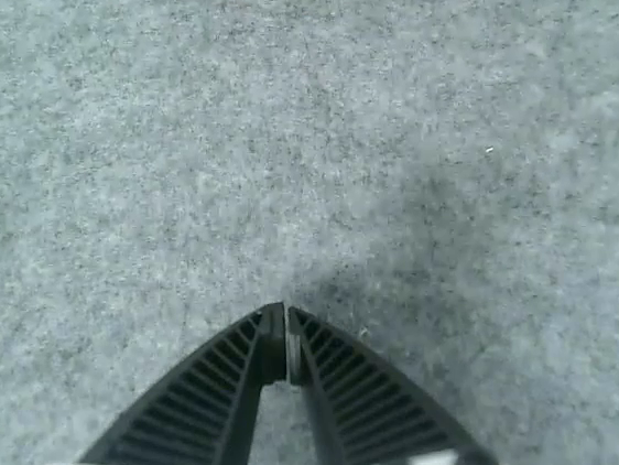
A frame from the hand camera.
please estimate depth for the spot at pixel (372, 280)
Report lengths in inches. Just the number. 6.8
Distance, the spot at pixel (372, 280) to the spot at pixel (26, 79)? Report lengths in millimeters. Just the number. 173
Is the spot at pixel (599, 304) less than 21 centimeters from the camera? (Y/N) Y
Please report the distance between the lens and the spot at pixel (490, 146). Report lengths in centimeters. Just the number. 19.2
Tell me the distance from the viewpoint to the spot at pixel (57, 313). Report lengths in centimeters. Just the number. 17.4
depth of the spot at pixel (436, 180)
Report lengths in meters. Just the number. 0.187
